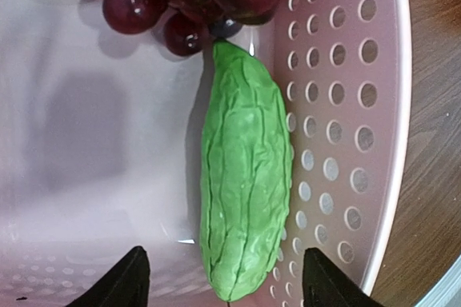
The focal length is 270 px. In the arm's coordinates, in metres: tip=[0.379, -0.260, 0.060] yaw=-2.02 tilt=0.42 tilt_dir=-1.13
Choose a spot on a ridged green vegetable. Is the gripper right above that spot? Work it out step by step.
Ridged green vegetable: pixel (244, 171)
Spot straight below the gripper: (215, 242)
Gap right in the picture ~ 0.011 m
Gap up in the picture ~ 0.033 m
Picture right, in the arm's axes = (cos(yaw), sin(yaw)) = (cos(-2.02), sin(-2.02)) = (-0.434, -0.901)
Picture up, in the arm's axes = (-sin(yaw), cos(yaw)) = (0.901, -0.434)
Move = gap right * picture right + gap up * picture up = 0.011 * (-0.434, -0.901) + 0.033 * (0.901, -0.434) = (0.025, -0.024) m
Goal = tip + move = (0.379, -0.260) + (0.025, -0.024) = (0.404, -0.284) m
Distance to move = sqrt(0.025**2 + (-0.024)**2) = 0.035 m
Lined up (within 0.02 m)? 0.035 >= 0.02, so no
